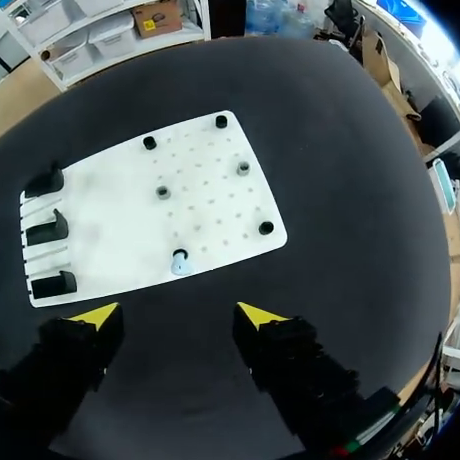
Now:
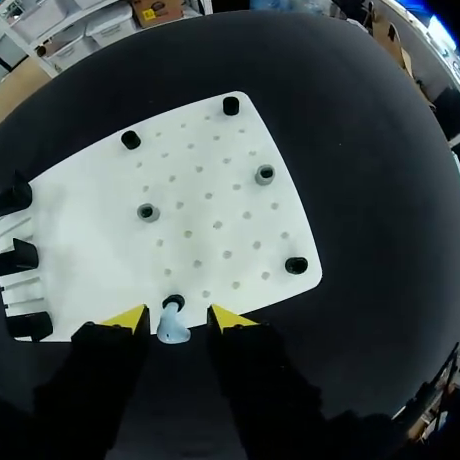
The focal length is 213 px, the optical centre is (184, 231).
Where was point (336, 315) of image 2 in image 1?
[303, 270]
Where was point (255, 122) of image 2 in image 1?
[238, 133]
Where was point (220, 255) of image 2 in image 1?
[213, 222]
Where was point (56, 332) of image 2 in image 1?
[80, 291]
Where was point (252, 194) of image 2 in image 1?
[235, 181]
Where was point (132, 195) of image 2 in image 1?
[149, 182]
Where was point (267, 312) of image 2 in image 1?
[248, 264]
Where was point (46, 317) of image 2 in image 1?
[72, 277]
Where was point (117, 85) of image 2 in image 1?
[134, 100]
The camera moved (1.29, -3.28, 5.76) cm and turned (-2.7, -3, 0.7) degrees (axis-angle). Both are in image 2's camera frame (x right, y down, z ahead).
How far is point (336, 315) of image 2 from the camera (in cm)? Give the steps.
In image 1: (303, 270)
Lens distortion: too large to triangulate
Estimated depth ~ 11.5 cm
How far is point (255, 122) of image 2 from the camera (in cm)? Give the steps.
In image 1: (238, 133)
Lens distortion: too large to triangulate
Estimated depth ~ 13.7 cm
